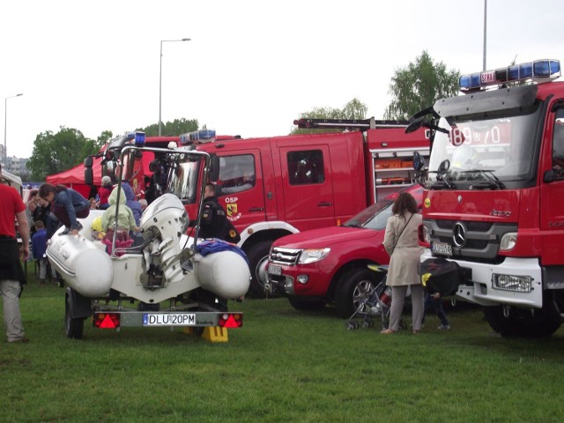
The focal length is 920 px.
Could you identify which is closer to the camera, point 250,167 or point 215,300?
point 215,300

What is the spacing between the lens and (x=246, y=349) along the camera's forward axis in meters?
10.4

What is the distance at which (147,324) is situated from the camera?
10.4 meters

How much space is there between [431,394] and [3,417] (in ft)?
11.5

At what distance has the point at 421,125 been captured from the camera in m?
11.3

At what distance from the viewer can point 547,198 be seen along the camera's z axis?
9.11 m

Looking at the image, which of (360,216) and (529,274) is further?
(360,216)

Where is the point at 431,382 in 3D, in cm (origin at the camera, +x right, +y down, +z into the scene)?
(137, 157, 845)

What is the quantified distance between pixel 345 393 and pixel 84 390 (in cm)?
227

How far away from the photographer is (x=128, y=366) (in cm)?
920

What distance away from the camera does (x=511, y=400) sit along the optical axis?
758 cm

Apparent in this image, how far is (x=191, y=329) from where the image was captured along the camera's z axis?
11891mm

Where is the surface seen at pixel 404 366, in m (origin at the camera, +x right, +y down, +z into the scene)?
(1.23, 1.56, 9.27)

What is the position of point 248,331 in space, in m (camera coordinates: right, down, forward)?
(-0.44, 1.57, 11.98)

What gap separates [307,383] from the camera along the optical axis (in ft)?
27.3

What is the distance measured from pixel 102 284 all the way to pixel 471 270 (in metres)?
4.05

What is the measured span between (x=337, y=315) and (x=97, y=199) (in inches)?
473

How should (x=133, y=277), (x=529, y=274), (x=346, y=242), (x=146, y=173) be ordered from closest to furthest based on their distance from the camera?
1. (x=529, y=274)
2. (x=133, y=277)
3. (x=346, y=242)
4. (x=146, y=173)

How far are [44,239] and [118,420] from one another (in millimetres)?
13508

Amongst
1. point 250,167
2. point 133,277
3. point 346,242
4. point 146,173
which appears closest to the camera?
point 133,277

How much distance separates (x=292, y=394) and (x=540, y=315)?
4492 millimetres

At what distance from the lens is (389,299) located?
485 inches

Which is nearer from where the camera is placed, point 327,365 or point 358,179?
point 327,365
